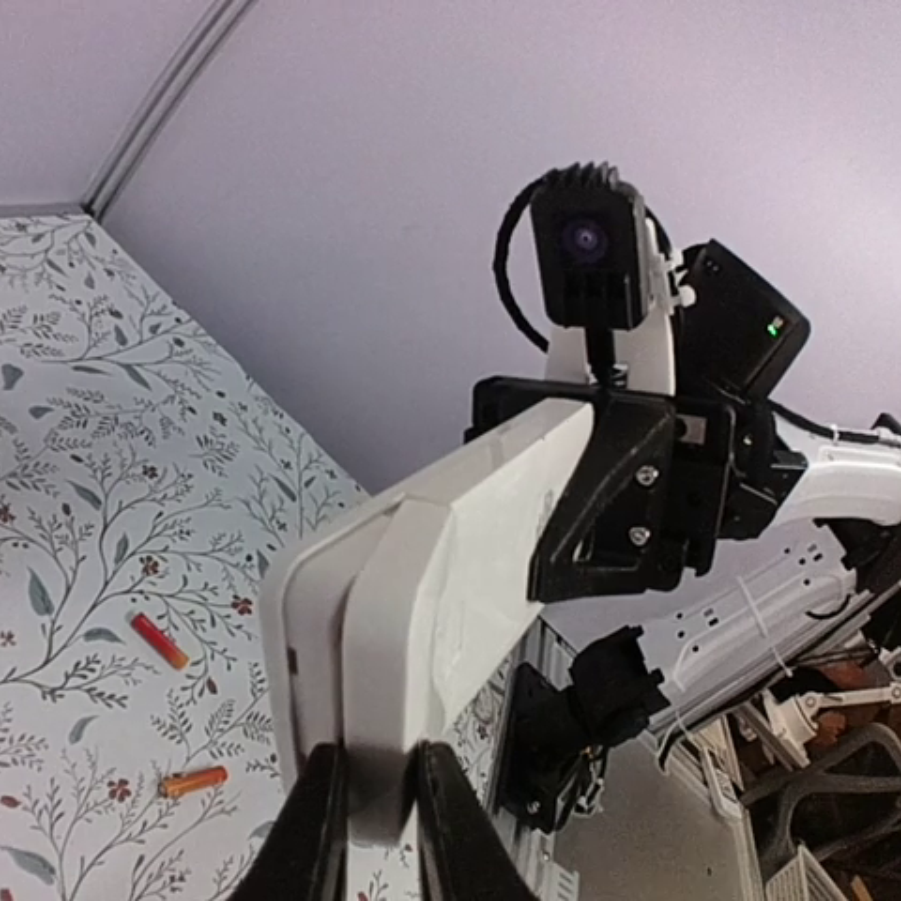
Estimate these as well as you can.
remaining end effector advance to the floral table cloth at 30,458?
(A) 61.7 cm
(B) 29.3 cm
B
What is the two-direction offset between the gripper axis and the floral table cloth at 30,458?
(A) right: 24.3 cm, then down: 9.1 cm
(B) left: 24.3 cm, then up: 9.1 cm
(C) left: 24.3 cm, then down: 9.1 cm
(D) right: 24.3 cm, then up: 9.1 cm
C
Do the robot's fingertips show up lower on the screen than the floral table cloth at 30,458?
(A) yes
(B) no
A
